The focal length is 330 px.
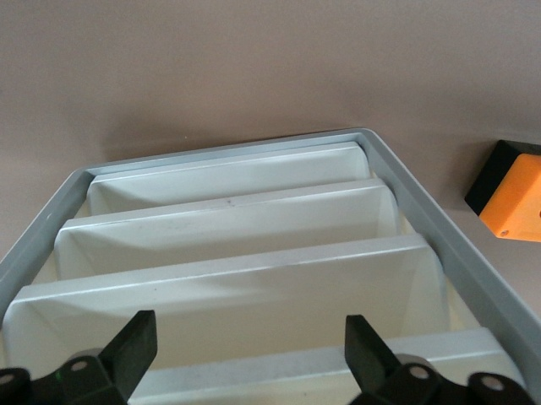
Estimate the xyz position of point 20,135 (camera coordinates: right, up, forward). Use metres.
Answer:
(-0.237, 0.066, 0.304)

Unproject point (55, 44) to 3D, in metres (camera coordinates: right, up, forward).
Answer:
(-0.175, 0.130, 0.261)

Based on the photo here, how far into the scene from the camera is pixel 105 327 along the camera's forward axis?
205 millimetres

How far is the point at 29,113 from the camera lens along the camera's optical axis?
0.959 feet

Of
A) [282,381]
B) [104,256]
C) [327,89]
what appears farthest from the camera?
[327,89]

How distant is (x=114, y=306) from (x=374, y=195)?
19.4cm

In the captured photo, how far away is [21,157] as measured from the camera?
317 mm

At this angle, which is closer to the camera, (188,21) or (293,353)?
(293,353)

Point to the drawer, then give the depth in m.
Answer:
(297, 362), 0.146 m

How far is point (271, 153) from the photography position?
0.307 m

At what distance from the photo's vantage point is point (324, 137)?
0.306m

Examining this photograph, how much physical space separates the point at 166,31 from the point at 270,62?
85mm

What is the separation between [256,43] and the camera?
266mm

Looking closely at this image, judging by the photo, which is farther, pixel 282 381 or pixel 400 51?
pixel 400 51

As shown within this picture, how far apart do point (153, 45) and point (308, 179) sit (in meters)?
0.177

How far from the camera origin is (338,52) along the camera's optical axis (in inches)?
10.73

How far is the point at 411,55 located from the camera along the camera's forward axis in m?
0.276
